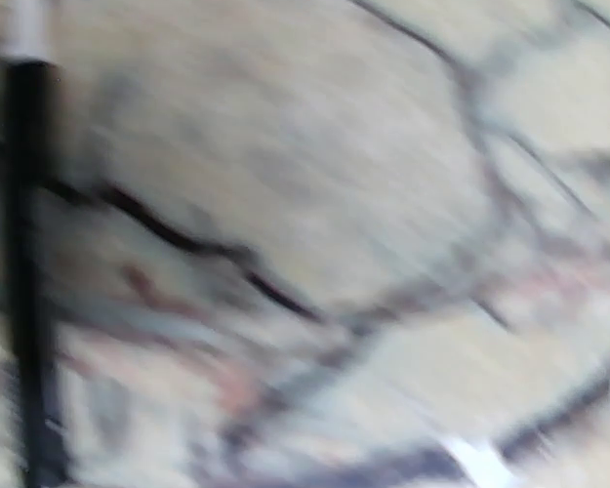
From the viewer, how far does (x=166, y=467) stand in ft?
0.528

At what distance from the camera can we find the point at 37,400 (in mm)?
141

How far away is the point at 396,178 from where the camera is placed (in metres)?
0.170

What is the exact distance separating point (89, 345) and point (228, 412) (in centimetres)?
4.0

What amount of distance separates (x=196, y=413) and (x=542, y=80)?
0.135 m

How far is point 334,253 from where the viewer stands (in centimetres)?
16.8

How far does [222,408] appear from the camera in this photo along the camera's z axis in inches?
6.44

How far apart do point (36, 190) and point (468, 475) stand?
142mm

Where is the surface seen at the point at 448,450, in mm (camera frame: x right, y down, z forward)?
(42, 59, 177)

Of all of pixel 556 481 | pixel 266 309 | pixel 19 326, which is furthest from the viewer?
pixel 556 481

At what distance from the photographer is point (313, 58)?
0.165 metres

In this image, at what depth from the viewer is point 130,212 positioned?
157 millimetres

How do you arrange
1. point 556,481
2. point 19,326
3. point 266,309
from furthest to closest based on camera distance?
point 556,481
point 266,309
point 19,326

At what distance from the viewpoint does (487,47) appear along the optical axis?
0.574 ft

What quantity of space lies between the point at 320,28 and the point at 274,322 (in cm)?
7.7

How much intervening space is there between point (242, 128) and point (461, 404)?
3.81 inches

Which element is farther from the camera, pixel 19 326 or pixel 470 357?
pixel 470 357

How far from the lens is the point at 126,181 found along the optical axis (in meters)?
0.156

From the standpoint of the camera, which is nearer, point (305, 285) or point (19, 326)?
point (19, 326)

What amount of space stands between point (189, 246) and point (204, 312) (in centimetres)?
1.7

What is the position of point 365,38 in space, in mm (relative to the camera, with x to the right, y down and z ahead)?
(17, -54, 168)

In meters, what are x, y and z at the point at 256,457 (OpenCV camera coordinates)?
(-0.012, 0.056, 0.166)
